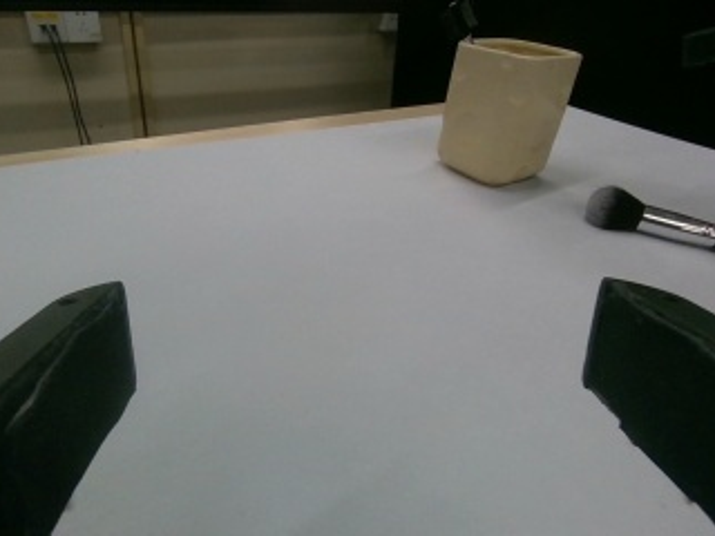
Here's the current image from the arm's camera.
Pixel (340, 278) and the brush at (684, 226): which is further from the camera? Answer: Looks like the brush at (684, 226).
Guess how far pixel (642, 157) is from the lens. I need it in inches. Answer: 22 in or so.
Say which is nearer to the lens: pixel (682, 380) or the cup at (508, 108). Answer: Pixel (682, 380), by the look of it.
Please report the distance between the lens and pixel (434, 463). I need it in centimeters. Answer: Looks like 20 cm.
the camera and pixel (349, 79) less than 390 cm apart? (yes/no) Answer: yes
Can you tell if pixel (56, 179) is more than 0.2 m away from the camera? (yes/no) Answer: yes
